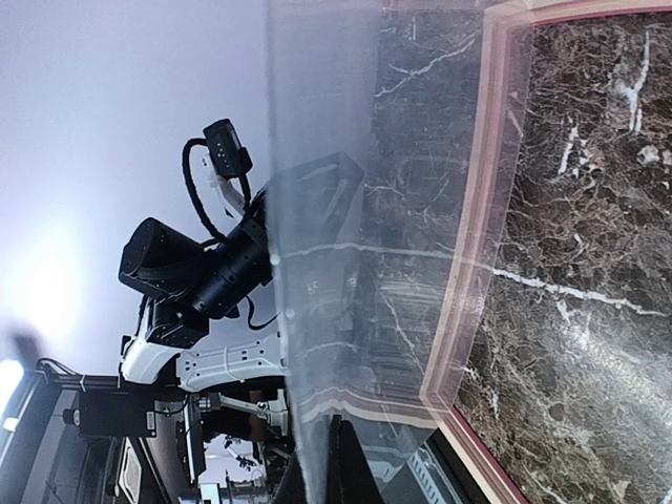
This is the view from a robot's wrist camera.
* **line length the point at (53, 103) to the point at (197, 421) (millimeters):** 900
* **Euclidean distance the point at (572, 228) to the point at (528, 331) (millimeters):** 96
* **the point at (53, 103) vs the point at (197, 421) nearer:** point at (53, 103)
* **extra camera distance the point at (89, 184) compared to the point at (528, 331) (millimeters):** 296
* **straight-line distance the point at (54, 348) to the point at (89, 184) (millimeters):** 409
